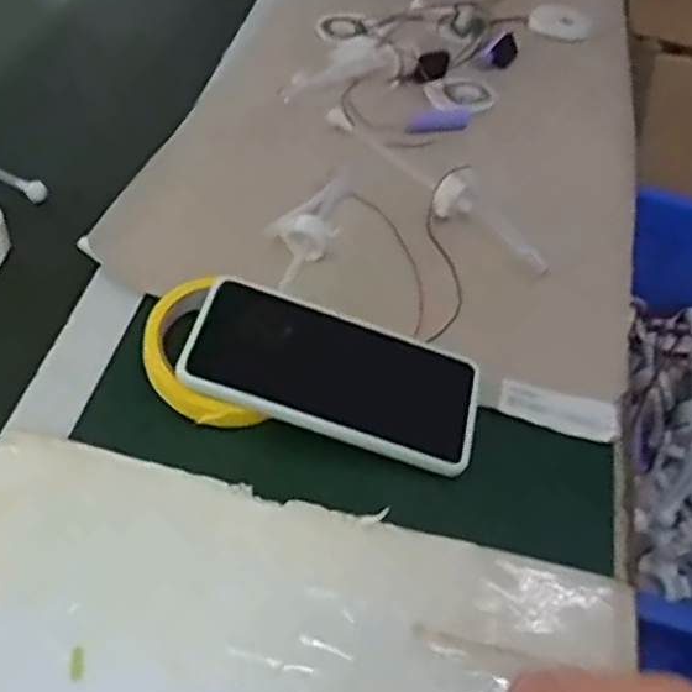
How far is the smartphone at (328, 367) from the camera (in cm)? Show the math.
Opposite edges: (190, 328), (475, 428)
Actual span across the line of sight: about 17.1 cm
Span in the image = sqrt((475 - 190)^2 + (428 - 328)^2) = 302 px
Focal length: about 770 px
Distance = focal length * actual span / span in the image = 770 * 17.1 / 302 = 43.6 cm
